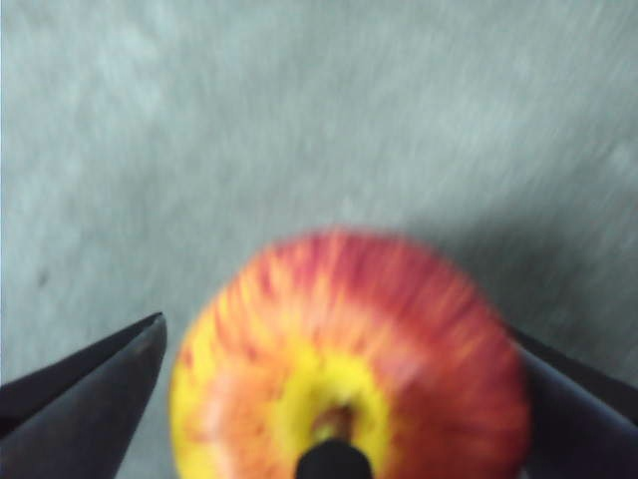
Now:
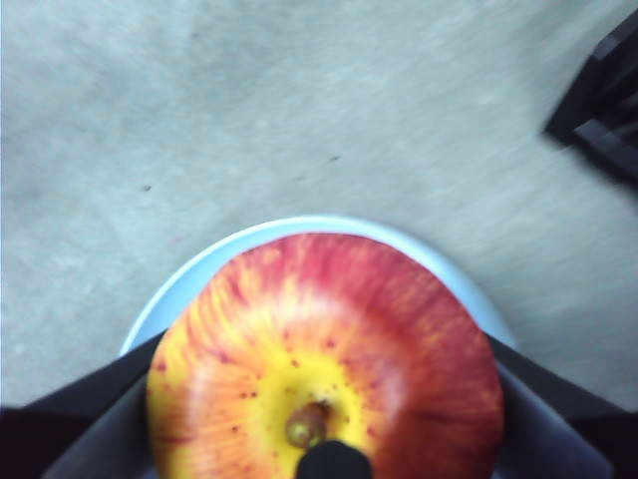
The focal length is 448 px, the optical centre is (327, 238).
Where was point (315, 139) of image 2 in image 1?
out of view
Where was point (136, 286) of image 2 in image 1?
out of view
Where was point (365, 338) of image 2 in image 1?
moved
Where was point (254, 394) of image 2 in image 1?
moved
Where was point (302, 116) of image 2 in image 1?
out of view
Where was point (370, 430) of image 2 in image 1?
moved
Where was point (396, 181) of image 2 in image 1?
out of view
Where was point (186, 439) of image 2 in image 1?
moved
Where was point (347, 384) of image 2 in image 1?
moved
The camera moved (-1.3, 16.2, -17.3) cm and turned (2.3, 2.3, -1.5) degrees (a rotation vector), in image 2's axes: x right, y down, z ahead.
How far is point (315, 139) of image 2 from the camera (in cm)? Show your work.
In image 1: out of view, so can't triangulate
Depth ~ 28.8 cm
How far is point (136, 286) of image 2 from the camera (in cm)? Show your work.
In image 1: out of view, so can't triangulate
Depth ~ 26.5 cm
